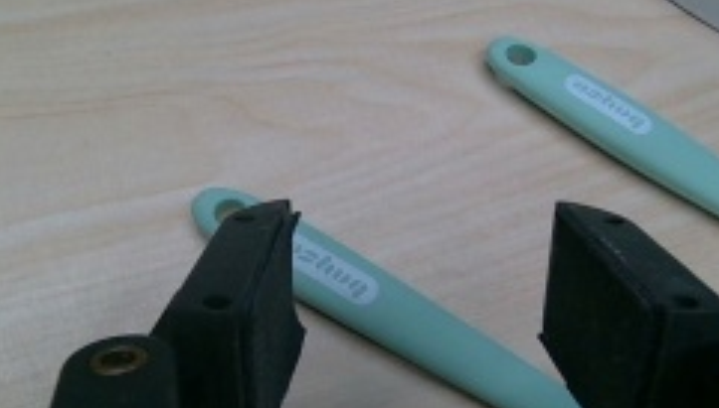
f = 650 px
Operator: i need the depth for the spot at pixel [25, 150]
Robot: 15.3 cm.
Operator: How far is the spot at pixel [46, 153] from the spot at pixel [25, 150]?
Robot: 0.5 cm.
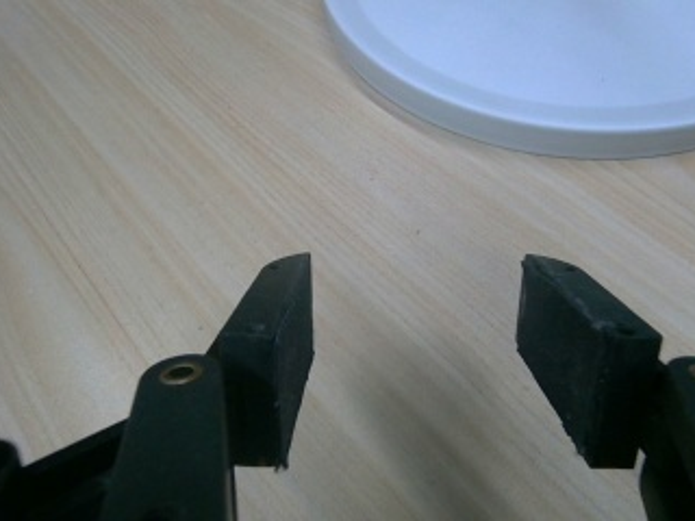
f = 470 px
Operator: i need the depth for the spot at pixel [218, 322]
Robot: 14.1 cm.
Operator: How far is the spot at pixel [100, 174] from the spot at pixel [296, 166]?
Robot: 7.1 cm.
